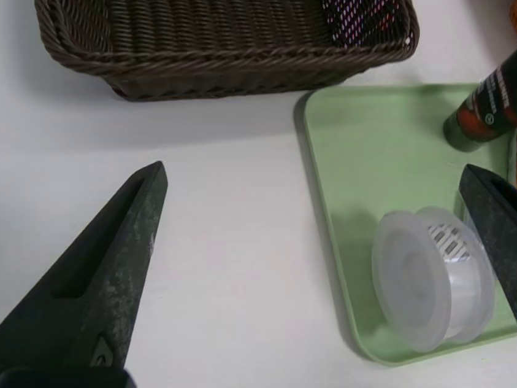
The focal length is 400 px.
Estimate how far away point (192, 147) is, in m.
0.371
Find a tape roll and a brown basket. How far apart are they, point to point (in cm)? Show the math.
Tape roll: pixel (432, 275), depth ≈ 27.1 cm
Brown basket: pixel (224, 64), depth ≈ 29.4 cm
Offset across the image ≈ 21.1 cm
Depth offset = 29.4 - 27.1 = 2.3 cm
Total distance = sqrt(offset across the image^2 + depth offset^2) = sqrt(21.1^2 + 2.3^2) = 21.2 cm
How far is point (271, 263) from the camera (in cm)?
34.4
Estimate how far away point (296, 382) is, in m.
0.312
